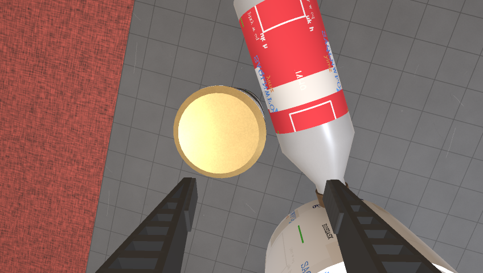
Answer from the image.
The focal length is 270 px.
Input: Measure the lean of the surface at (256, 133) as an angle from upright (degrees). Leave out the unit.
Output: 88
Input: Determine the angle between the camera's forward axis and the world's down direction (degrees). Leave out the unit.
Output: 10
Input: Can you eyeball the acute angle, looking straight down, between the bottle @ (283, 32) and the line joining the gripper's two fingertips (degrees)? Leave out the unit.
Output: 70
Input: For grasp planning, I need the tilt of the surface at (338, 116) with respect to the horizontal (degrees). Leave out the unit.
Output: 34
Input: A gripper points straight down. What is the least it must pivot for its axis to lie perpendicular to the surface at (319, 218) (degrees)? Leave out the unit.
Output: 88
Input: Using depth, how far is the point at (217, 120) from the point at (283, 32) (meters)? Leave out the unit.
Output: 0.099
